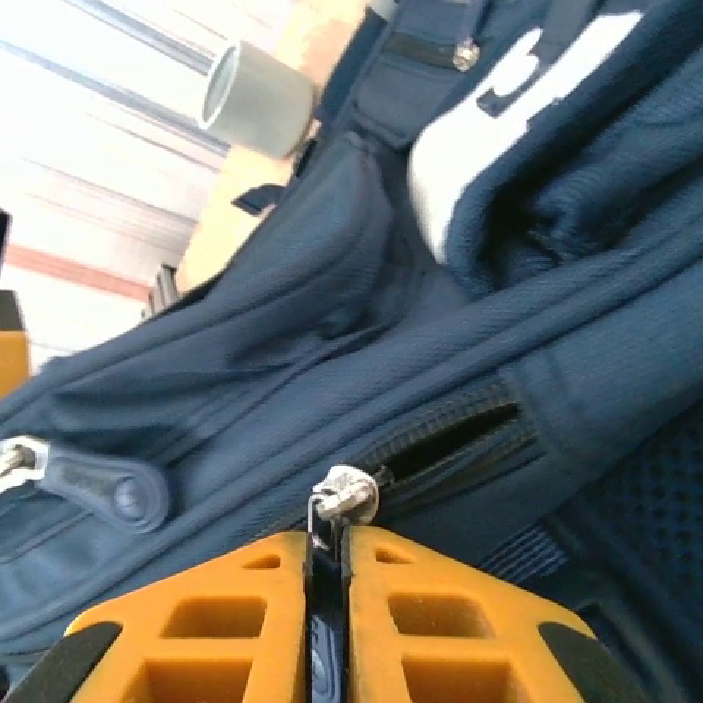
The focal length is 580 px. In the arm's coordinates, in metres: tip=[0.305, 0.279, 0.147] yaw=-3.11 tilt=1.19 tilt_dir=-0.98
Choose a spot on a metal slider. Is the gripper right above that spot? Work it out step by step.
Metal slider: at (341, 494)
Spot straight below the gripper: (330, 556)
Offset right in the image ≈ 0.000 m
Offset up in the image ≈ 0.010 m
Image right, in the arm's axes = (cos(yaw), sin(yaw)) = (cos(-3.11), sin(-3.11)) = (-1.000, -0.032)
Image up, in the arm's axes = (-sin(yaw), cos(yaw)) = (0.032, -1.000)
Move = offset right × image right + offset up × image up = 0.000 × (-1.000, -0.032) + 0.010 × (0.032, -1.000) = (0.000, -0.010) m
New position = tip + move = (0.305, 0.279) + (0.000, -0.010) = (0.305, 0.269) m
Distance to move = √(0.000² + (-0.010)²) = 0.010 m
Lined up (within 0.02 m)? 0.010 < 0.02, so yes
